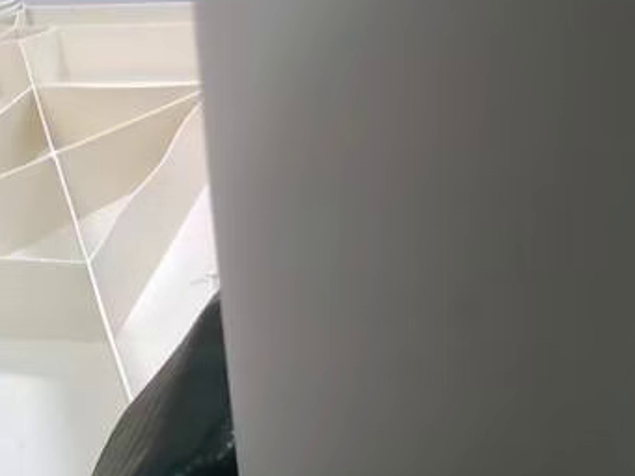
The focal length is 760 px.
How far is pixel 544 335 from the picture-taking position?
54 millimetres

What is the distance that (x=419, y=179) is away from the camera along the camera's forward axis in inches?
1.98

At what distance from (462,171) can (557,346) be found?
0.050 ft

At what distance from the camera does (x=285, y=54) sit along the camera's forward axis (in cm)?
5.1

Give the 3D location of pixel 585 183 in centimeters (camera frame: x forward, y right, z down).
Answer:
(4.8, 1.8, -0.4)

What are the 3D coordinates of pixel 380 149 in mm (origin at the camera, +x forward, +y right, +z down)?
(50, 4, -6)

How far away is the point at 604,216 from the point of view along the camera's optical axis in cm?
4.9

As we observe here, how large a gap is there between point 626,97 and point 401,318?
0.02 metres

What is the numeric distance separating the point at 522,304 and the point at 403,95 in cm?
1.7

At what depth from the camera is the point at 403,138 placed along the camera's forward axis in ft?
0.16

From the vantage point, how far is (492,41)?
4.6cm

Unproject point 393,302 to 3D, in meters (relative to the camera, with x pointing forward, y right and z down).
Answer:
(0.055, 0.006, 0.005)

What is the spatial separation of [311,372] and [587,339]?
0.02 m

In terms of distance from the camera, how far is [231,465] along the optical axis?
66 millimetres

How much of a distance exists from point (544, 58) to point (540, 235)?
1.2cm

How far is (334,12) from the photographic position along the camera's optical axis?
0.157 feet

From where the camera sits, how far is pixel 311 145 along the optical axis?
0.05 meters
